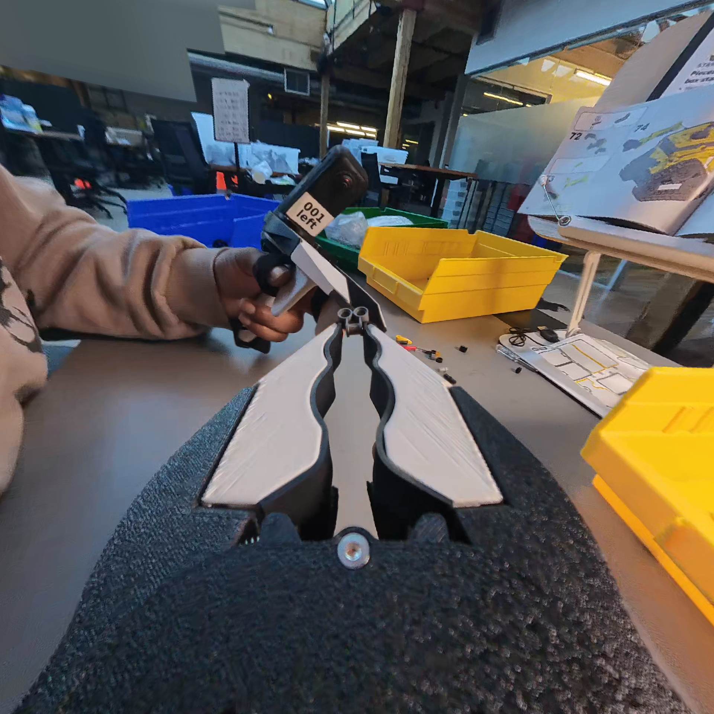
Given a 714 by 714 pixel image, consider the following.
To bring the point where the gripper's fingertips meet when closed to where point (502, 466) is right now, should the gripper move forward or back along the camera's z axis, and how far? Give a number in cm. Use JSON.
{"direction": "back", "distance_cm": 8.2}

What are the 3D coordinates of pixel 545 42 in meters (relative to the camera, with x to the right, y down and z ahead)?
(2.383, -3.978, 3.790)

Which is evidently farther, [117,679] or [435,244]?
[435,244]

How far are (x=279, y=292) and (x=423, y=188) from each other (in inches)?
198.07

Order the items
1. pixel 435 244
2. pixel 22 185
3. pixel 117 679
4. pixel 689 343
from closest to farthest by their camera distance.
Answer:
pixel 117 679, pixel 22 185, pixel 435 244, pixel 689 343

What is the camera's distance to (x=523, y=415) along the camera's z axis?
30.1 centimetres

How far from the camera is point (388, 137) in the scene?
487.9cm

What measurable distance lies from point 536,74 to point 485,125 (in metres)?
0.845

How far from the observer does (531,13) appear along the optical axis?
3914 mm

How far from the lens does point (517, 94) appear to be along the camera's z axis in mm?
4408

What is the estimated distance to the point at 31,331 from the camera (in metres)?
0.244

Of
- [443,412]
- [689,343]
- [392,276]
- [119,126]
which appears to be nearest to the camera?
[443,412]

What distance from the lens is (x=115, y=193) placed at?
430.1 centimetres

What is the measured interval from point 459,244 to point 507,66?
5.922 m

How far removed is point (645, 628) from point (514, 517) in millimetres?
193

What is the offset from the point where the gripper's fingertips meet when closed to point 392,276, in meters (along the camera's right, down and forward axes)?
(0.056, -0.116, 0.329)

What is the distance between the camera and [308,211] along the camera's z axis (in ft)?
0.966

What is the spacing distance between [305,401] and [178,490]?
0.037 m

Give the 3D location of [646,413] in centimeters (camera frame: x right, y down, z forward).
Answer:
(20.0, 3.9, 20.7)

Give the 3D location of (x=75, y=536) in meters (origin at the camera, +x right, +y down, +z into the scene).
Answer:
(-0.159, 0.102, 0.170)

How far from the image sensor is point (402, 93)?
15.139 ft

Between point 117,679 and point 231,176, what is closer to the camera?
point 117,679

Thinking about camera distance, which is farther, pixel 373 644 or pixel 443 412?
pixel 443 412

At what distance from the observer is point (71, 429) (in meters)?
0.229

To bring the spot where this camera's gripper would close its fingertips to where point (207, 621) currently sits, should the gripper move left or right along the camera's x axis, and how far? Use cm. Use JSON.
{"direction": "left", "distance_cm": 2.2}

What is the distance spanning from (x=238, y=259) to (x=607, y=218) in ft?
1.239

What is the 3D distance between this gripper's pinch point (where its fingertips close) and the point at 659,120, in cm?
39.4
